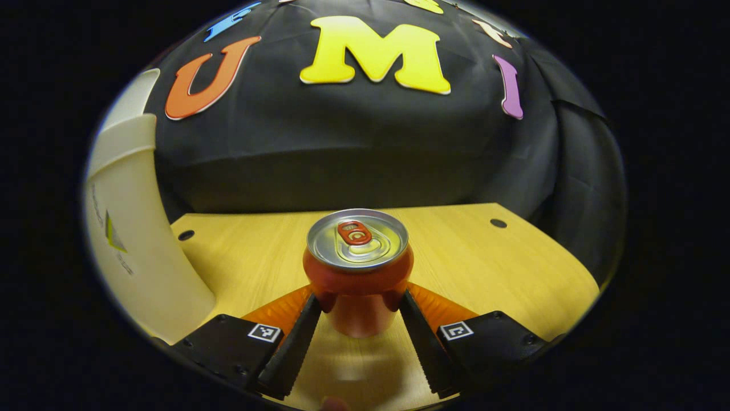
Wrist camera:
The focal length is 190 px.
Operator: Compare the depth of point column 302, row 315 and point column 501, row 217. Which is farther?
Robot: Point column 501, row 217
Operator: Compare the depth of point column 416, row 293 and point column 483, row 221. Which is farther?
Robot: Point column 483, row 221
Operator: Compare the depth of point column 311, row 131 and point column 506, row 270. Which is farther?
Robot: Point column 311, row 131
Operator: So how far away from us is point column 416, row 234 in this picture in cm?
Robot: Approximately 35.8 cm
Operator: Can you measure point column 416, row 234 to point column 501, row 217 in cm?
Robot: Approximately 29.9 cm
